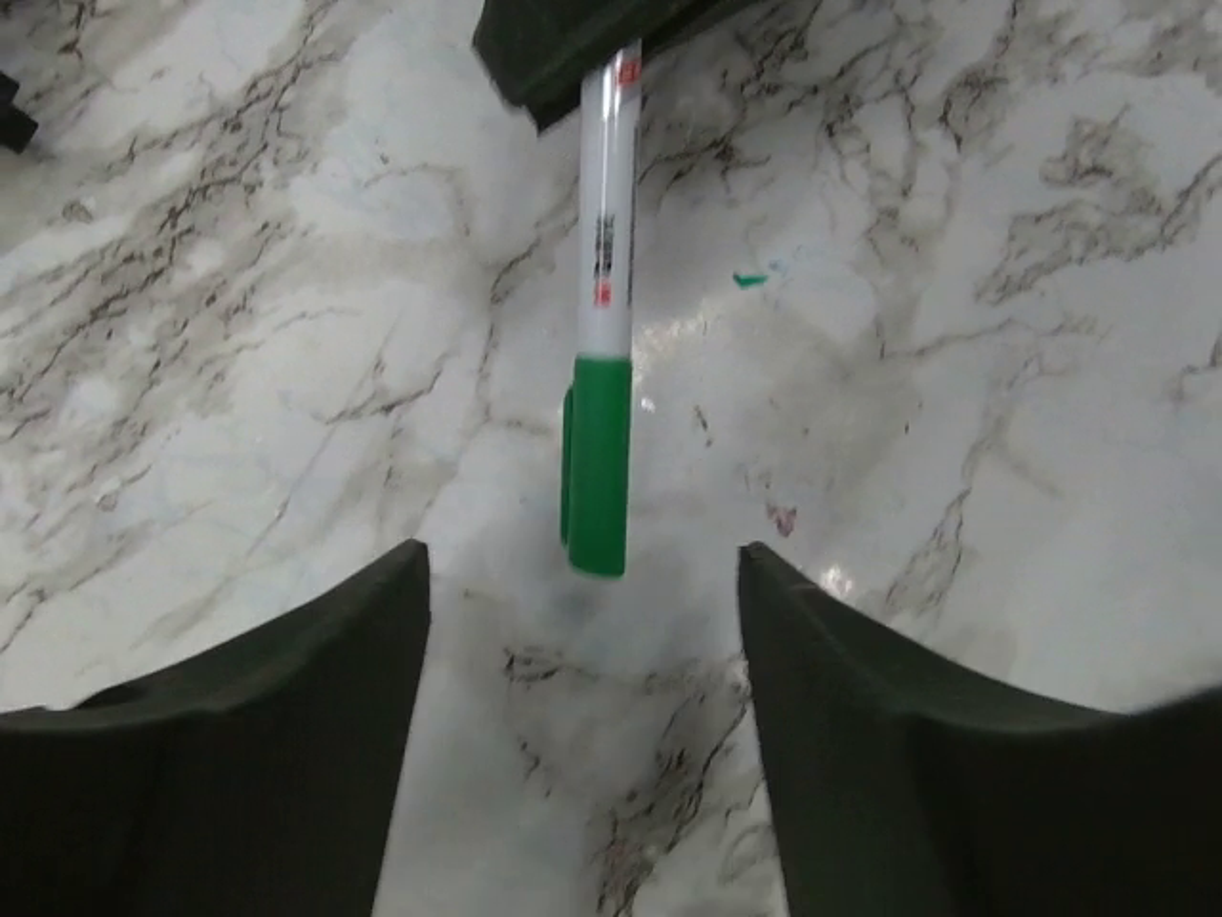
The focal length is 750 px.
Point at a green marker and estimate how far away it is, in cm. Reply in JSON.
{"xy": [600, 396], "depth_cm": 13.1}
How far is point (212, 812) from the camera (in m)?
0.068
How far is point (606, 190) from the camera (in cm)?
12.5
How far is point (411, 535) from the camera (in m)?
0.172
